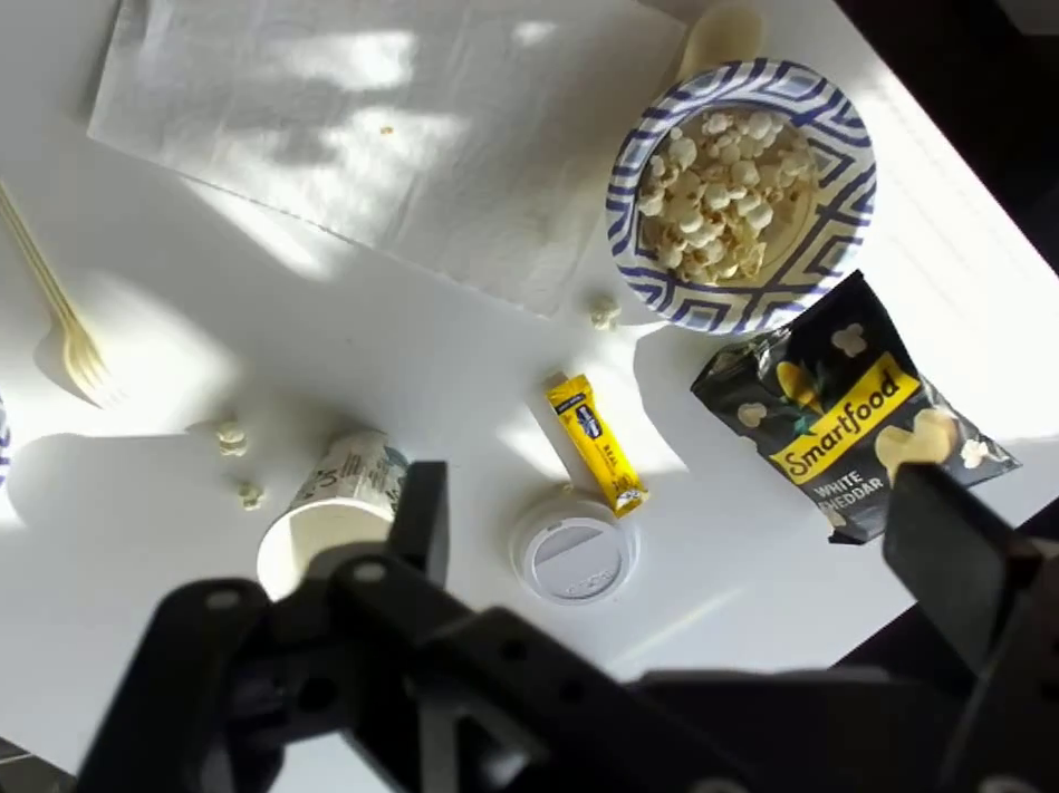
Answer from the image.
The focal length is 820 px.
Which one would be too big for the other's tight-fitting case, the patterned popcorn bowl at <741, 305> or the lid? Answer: the patterned popcorn bowl
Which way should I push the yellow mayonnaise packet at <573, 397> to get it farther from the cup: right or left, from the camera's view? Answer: right
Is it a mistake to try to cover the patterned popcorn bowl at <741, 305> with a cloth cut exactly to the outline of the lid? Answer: yes
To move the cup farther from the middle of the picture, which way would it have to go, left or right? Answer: left
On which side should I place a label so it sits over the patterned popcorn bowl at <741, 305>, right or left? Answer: right
